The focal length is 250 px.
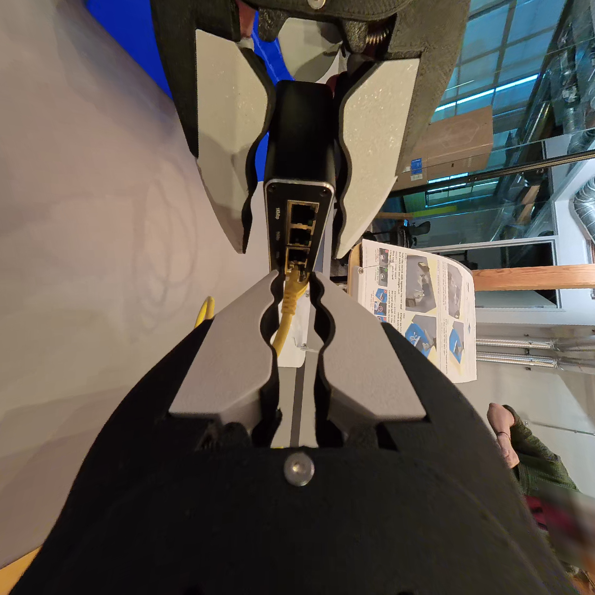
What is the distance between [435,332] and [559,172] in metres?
4.486

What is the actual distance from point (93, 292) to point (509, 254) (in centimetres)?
503.5

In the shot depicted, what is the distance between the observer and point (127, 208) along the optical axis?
0.282 m

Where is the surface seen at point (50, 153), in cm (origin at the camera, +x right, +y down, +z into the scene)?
(-22.3, -13.0, 22.5)

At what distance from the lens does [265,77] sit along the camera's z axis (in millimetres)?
92

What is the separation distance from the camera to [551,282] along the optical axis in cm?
218.9

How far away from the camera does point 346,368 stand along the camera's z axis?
0.249 feet

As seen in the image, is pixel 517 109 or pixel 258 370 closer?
pixel 258 370

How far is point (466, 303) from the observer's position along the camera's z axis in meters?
0.631

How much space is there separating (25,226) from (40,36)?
172 millimetres

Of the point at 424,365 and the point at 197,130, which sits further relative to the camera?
the point at 197,130

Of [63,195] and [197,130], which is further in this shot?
[63,195]

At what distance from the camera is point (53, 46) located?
228 mm

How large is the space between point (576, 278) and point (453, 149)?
6.873 feet

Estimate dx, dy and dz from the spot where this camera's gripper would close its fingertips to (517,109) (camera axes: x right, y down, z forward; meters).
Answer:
(4.219, -3.581, 4.631)

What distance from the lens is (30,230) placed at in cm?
21.4

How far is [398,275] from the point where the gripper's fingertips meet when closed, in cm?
44.1

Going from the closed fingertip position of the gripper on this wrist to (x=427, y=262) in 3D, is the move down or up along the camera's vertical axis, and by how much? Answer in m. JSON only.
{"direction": "up", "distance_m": 0.063}

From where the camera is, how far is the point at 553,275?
2193 mm

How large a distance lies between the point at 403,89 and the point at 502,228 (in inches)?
215.28

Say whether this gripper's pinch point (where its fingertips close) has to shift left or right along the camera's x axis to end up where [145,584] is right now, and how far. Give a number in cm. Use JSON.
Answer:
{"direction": "left", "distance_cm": 2.3}

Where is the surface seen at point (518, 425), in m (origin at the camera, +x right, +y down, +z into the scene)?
(1.184, 0.683, 1.336)

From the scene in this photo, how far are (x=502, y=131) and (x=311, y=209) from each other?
714.3 cm

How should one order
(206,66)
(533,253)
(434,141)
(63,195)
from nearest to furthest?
1. (206,66)
2. (63,195)
3. (434,141)
4. (533,253)

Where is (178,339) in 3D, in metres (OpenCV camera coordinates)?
(-0.160, 0.057, 0.335)

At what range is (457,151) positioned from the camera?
318.5 centimetres

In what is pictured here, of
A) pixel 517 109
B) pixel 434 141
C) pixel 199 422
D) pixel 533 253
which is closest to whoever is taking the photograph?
pixel 199 422
